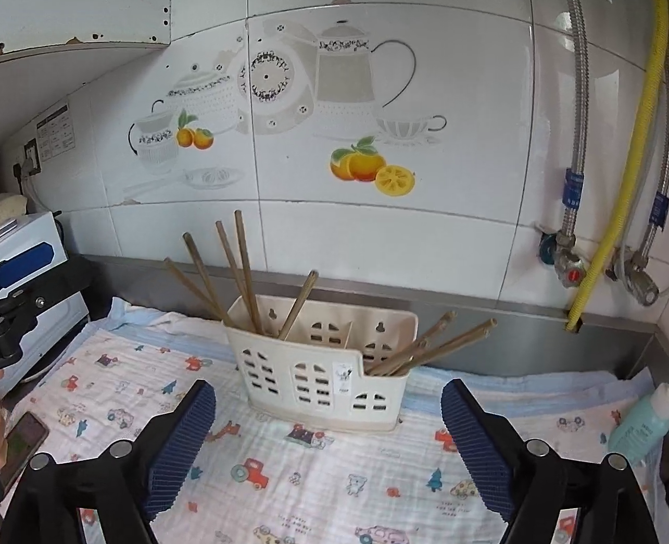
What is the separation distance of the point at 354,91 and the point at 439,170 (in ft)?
0.429

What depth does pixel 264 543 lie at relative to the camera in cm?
22.4

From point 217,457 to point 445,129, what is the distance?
453 mm

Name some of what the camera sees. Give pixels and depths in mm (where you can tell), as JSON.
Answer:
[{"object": "phone", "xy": [23, 439]}, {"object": "steel backsplash lip", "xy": [509, 334], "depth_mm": 381}]

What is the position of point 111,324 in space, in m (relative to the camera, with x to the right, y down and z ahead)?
(-0.441, 0.096, 0.516)

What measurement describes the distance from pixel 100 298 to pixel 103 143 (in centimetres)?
35.7

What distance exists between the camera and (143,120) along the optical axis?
1.264 feet

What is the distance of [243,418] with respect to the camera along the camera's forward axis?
36.5 cm

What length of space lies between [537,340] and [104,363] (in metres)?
0.682

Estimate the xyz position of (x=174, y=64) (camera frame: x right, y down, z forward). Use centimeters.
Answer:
(-21.7, -29.3, 33.6)

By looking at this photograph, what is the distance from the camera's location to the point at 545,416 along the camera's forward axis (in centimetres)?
33.7

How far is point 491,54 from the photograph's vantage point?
25.7cm

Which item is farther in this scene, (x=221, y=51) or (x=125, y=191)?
(x=125, y=191)

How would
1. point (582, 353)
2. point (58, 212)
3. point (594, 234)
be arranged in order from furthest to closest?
point (58, 212), point (582, 353), point (594, 234)

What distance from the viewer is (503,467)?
66mm

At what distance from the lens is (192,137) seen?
1.270 feet

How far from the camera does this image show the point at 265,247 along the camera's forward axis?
44.6 centimetres
